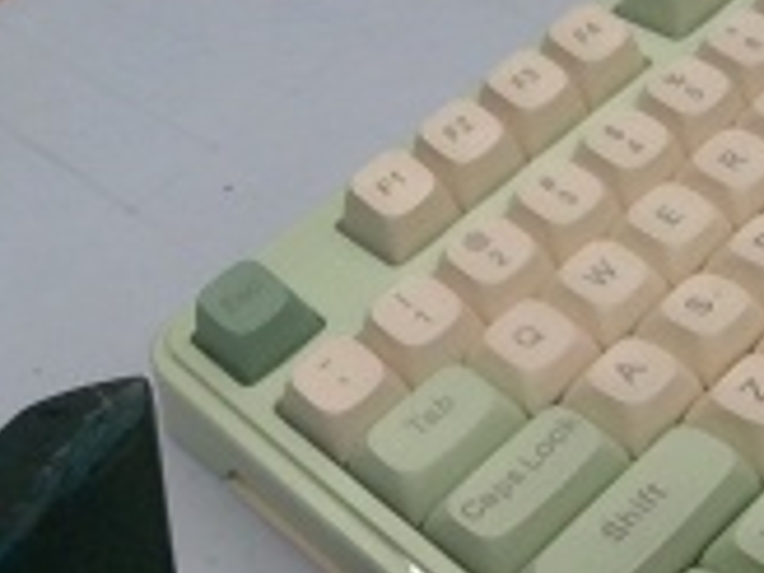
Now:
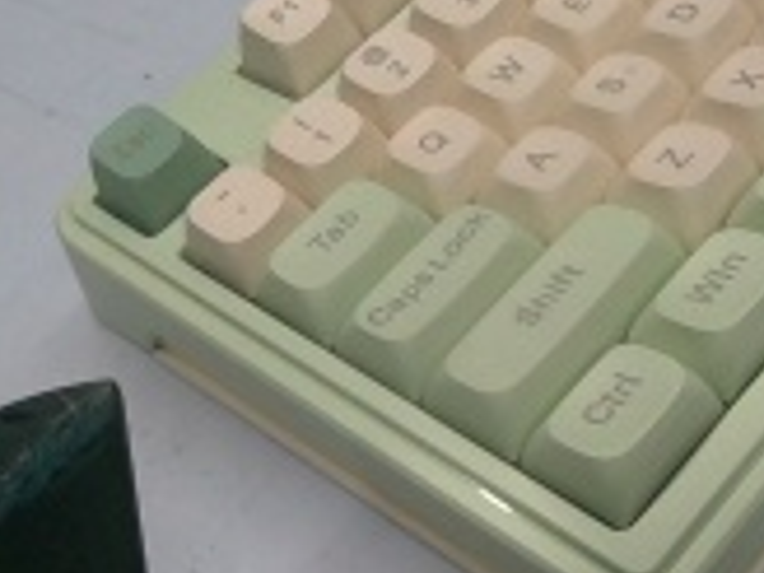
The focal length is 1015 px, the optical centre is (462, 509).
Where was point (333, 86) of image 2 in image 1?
[432, 261]
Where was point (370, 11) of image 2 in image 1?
[470, 189]
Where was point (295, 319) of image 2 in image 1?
[384, 492]
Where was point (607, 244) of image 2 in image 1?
[691, 469]
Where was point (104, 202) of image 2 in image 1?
[201, 343]
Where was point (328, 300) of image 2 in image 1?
[421, 484]
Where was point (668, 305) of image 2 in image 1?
[746, 538]
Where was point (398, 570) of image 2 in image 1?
out of view
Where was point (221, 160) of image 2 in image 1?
[320, 319]
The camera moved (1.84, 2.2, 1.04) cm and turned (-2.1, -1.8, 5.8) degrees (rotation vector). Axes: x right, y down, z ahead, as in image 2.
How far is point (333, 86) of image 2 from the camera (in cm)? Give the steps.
Same point in image 1: (432, 261)
Lens distortion: small
Corrected for the turn = (432, 261) rotated by (2.1, 1.8, -5.8) degrees = (437, 224)
Disparity in y = 224 − 86 = 138 px
Pixels from centre = 224 − 509 = -285 px
Depth = (focal length × move down − pixels from centre × move ahead) / disparity = (1015 × 2.2 − (-285) × 1.04) / 138 = (2233 − (-296.4)) / 138 = 2529.4 / 138 = 18.3 cm
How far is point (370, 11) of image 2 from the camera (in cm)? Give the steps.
Same point in image 1: (470, 189)
Lens distortion: small
Corrected for the turn = (470, 189) rotated by (2.1, 1.8, -5.8) degrees = (467, 147)
Disparity in y = 147 − 11 = 136 px
Pixels from centre = 147 − 509 = -362 px
Depth = (focal length × move down − pixels from centre × move ahead) / disparity = (1015 × 2.2 − (-362) × 1.04) / 136 = (2233 − (-376.48)) / 136 = 2609.48 / 136 = 19.2 cm
